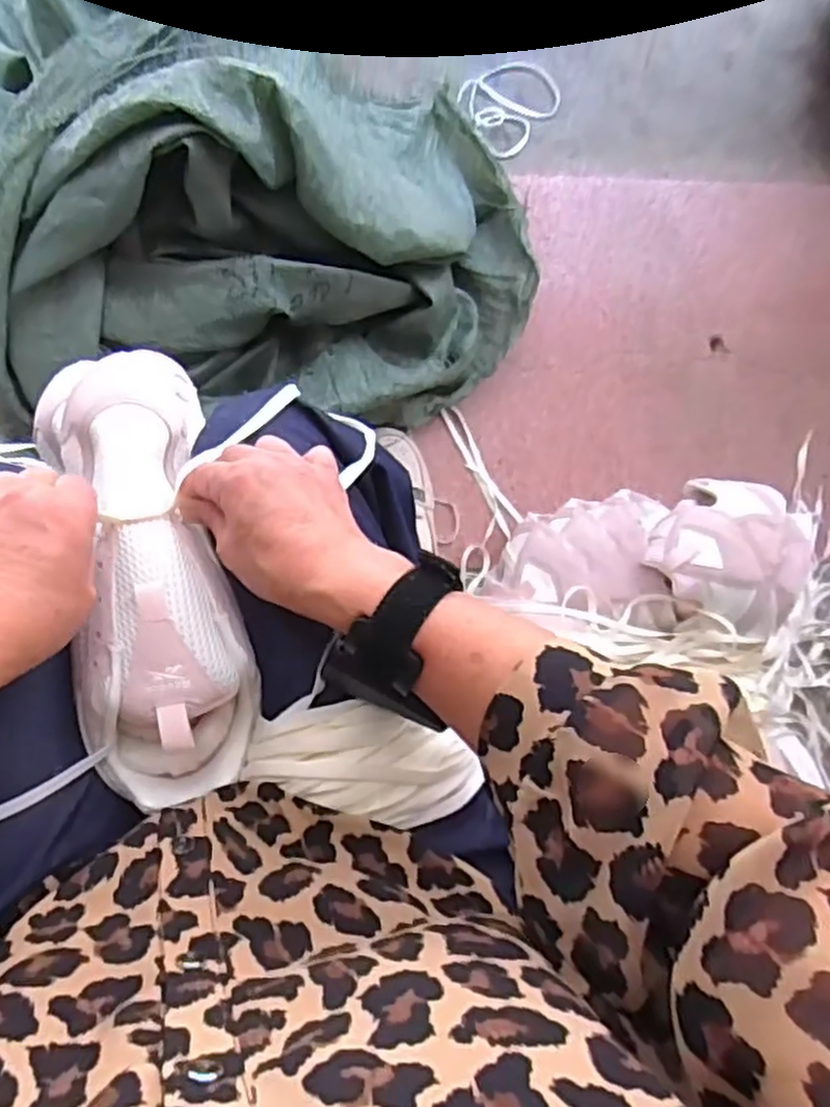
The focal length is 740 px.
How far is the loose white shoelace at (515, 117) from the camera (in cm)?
96.9
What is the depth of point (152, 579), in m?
0.39
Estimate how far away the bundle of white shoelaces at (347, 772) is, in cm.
40.1
